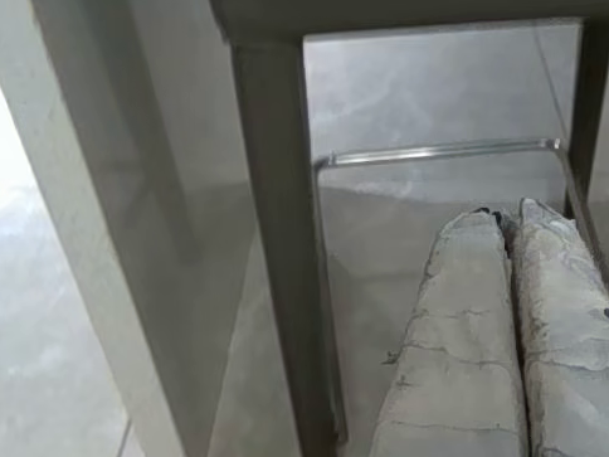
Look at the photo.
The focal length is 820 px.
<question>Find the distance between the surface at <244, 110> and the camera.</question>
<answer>roughly 0.57 m</answer>
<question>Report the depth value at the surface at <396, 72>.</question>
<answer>roughly 1.62 m</answer>
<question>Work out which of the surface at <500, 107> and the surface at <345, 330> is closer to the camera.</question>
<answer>the surface at <345, 330></answer>
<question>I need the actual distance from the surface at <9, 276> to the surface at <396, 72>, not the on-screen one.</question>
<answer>roughly 0.81 m</answer>
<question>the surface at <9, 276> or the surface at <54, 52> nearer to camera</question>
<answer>the surface at <54, 52></answer>
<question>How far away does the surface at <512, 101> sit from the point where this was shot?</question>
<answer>roughly 1.49 m</answer>
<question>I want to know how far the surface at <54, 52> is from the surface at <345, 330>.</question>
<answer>roughly 0.60 m</answer>
